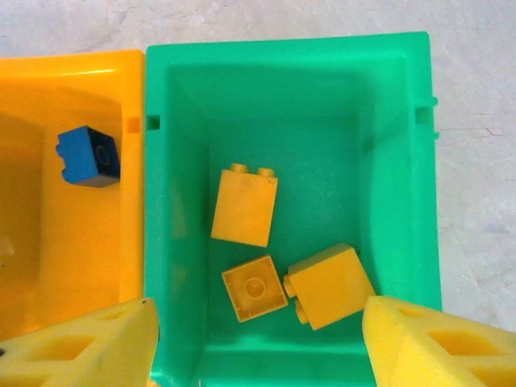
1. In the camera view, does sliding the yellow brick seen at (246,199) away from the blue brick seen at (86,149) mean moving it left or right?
Right.
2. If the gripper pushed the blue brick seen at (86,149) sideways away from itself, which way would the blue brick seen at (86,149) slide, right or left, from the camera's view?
Left.
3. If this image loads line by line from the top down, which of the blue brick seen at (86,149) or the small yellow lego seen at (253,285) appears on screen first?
The blue brick.
